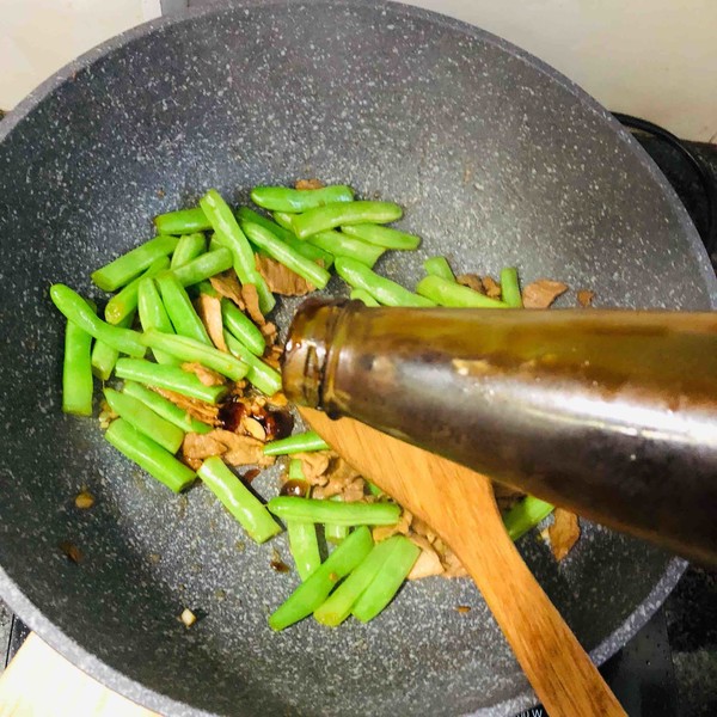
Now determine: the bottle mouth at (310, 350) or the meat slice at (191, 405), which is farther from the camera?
Out of the bottle mouth at (310, 350) and the meat slice at (191, 405), the one further from the camera is the meat slice.
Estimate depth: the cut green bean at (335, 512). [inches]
From the viewpoint of this photo, the cut green bean at (335, 512) is 18 inches away.
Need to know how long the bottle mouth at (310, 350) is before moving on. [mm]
The span of the bottle mouth at (310, 350) along its longest direction is 31 millimetres.
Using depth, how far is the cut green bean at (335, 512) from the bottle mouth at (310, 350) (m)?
The Euclidean distance from the cut green bean at (335, 512) to the bottle mouth at (310, 350) measures 0.14 metres.
